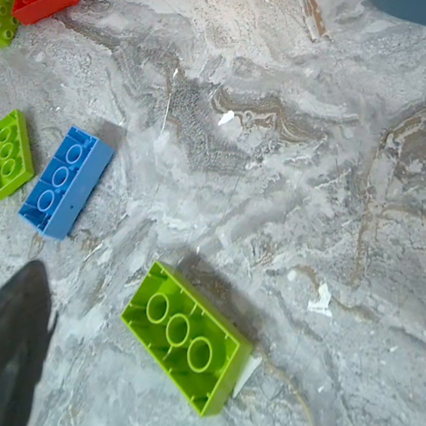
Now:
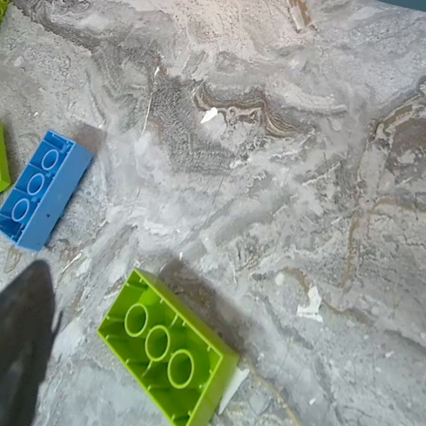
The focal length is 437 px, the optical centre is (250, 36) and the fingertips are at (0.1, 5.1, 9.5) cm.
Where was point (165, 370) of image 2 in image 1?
[184, 355]
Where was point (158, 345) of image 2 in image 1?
[178, 332]
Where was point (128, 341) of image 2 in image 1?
[149, 327]
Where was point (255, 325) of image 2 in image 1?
[268, 317]
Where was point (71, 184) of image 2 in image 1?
[93, 177]
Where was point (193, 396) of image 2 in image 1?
[210, 380]
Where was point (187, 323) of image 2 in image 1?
[206, 312]
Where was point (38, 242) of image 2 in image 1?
[61, 231]
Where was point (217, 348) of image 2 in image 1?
[234, 336]
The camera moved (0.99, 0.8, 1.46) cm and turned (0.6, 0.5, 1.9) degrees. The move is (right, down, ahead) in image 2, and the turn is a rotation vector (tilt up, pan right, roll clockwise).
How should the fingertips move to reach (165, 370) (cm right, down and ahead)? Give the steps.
Same point in image 1: (184, 355)
Lens distortion: small
With the camera's turn undone = (184, 355) rotated by (-0.6, -0.5, -1.9) degrees = (190, 365)
Disparity in x = 190 - 165 = 25 px
Pixels from centre = 190 - 250 = -60 px
Depth = (focal length × move right - pixels from centre × move ahead) / disparity = (437 × 0.99 - (-60) × 1.46) / 25 = (432.63 - (-87.6)) / 25 = 520.23 / 25 = 20.8 cm
Right of the camera ≈ -4.0 cm
Down from the camera ≈ 14.8 cm
From the fingertips = (right, down, depth) - fingertips = (-4.0, 14.8, 20.8) - (0.1, 5.1, 9.5) = (-4.1, 9.7, 11.3) cm
Would closing now pinch that exact spot? no
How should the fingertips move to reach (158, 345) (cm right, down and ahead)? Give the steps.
Same point in image 1: (178, 332)
Lens distortion: small
With the camera's turn undone = (178, 332) rotated by (-0.6, -0.5, -1.9) degrees = (184, 341)
Disparity in x = 184 - 158 = 26 px
Pixels from centre = 184 - 250 = -66 px
Depth = (focal length × move right - pixels from centre × move ahead) / disparity = (437 × 0.99 - (-66) × 1.46) / 26 = (432.63 - (-96.36)) / 26 = 528.99 / 26 = 20.3 cm
Right of the camera ≈ -4.2 cm
Down from the camera ≈ 13.4 cm
From the fingertips = (right, down, depth) - fingertips = (-4.2, 13.4, 20.3) - (0.1, 5.1, 9.5) = (-4.3, 8.3, 10.8) cm
Would closing now pinch that exact spot? no
